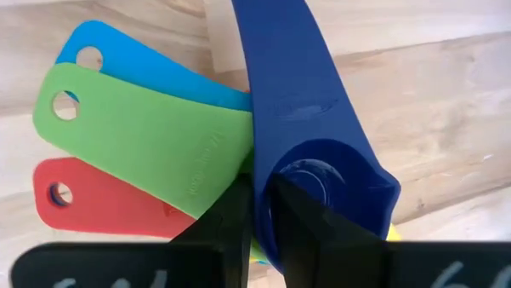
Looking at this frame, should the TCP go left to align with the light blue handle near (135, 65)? Yes.
